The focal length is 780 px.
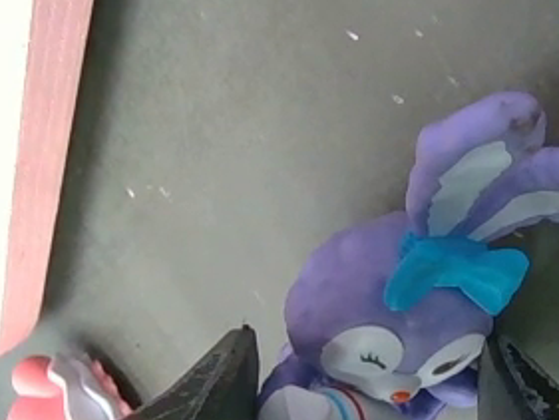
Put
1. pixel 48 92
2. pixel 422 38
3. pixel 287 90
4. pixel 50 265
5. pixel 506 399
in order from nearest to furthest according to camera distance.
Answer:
pixel 506 399 → pixel 422 38 → pixel 287 90 → pixel 48 92 → pixel 50 265

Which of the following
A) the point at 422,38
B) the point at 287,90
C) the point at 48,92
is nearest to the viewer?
the point at 422,38

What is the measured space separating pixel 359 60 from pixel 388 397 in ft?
0.214

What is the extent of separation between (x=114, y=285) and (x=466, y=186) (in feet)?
0.520

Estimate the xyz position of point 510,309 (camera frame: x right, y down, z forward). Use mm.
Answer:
(43, 18, 140)

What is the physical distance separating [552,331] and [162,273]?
0.122m

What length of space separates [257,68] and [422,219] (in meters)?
0.059

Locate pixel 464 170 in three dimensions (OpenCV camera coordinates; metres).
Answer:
(0.027, -0.006, 0.111)

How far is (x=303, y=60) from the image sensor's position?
15.3 centimetres

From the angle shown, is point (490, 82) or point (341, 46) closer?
point (490, 82)

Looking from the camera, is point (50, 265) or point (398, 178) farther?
point (50, 265)

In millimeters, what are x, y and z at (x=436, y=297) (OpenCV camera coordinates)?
(26, 14, 126)

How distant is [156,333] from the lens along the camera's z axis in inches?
9.60

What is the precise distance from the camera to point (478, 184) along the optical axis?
11.4 cm

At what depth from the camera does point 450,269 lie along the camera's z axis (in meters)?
0.122

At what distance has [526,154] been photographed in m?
0.113

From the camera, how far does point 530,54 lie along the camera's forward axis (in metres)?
0.117

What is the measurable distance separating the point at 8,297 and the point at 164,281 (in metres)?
0.050

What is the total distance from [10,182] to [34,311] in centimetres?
7.3

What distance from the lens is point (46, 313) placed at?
29.8cm

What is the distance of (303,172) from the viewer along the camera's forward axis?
0.545ft

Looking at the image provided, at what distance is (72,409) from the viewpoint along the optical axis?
0.840ft

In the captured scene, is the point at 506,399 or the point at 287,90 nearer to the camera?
the point at 506,399
